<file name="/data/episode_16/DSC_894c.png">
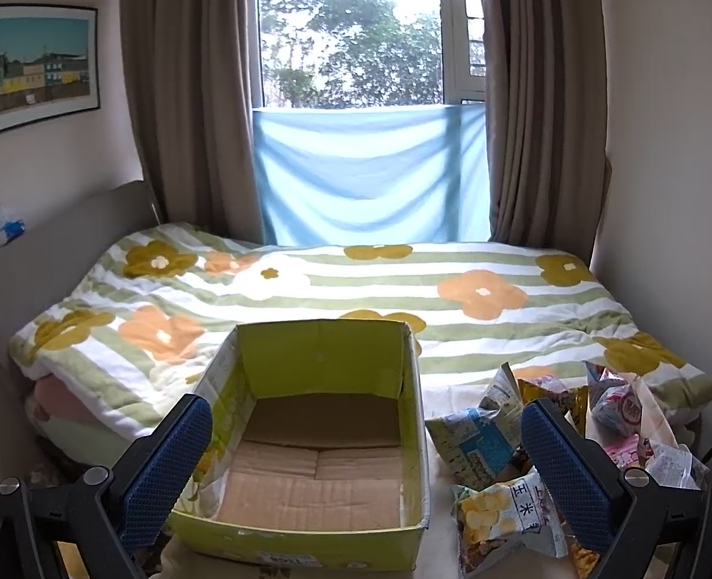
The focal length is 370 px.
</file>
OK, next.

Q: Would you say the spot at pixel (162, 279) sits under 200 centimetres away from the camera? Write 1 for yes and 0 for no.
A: 1
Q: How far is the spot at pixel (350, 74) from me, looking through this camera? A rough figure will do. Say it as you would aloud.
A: One hundred fifty-three centimetres
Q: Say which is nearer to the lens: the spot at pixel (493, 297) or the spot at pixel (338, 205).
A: The spot at pixel (493, 297)
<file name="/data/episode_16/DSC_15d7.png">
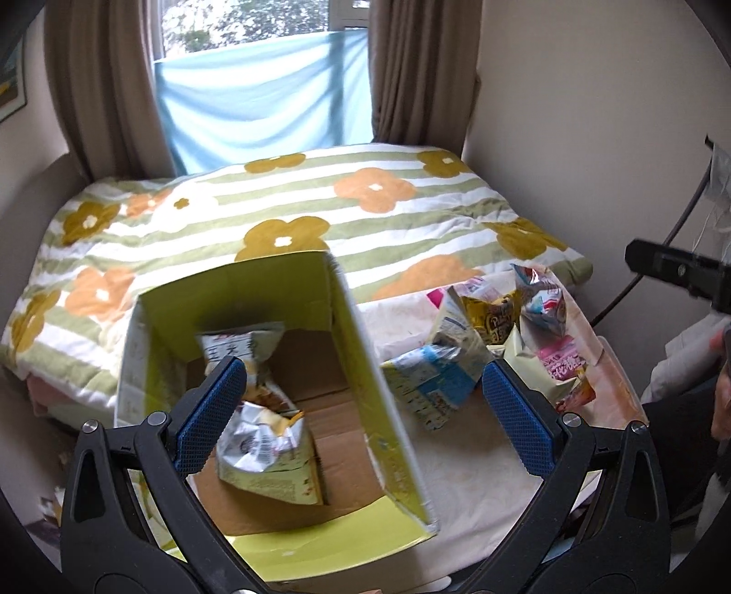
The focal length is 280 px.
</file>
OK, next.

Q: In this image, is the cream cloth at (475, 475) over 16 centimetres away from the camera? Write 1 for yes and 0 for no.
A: 1
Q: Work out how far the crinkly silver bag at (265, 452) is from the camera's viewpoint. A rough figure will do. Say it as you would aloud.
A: Twenty-two centimetres
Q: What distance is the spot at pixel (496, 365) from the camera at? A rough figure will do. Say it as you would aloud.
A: Ten centimetres
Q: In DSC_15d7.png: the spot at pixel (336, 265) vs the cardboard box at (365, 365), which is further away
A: The spot at pixel (336, 265)
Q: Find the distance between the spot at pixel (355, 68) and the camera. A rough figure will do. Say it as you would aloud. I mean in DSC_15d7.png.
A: One hundred five centimetres
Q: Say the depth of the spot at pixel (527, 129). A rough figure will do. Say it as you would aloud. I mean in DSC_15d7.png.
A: Ninety-four centimetres
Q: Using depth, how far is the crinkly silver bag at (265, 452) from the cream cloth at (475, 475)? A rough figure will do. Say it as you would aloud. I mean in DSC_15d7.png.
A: Twenty-five centimetres
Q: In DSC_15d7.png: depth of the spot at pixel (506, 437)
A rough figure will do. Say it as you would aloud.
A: Thirty-one centimetres
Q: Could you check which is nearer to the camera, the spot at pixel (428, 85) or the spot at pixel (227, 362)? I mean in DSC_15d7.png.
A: The spot at pixel (227, 362)
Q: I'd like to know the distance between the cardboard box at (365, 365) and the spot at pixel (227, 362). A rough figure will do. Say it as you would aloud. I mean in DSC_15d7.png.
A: Eighteen centimetres
